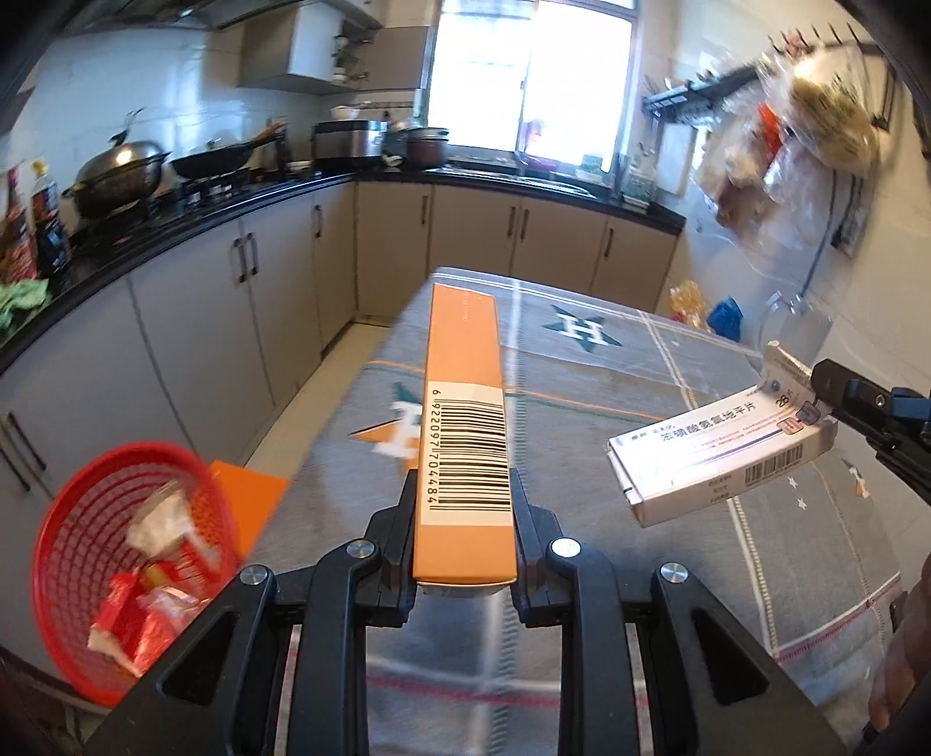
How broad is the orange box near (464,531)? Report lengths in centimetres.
It's about 2.3 cm across.
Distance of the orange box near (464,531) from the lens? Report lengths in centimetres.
7.9 cm, roughly.
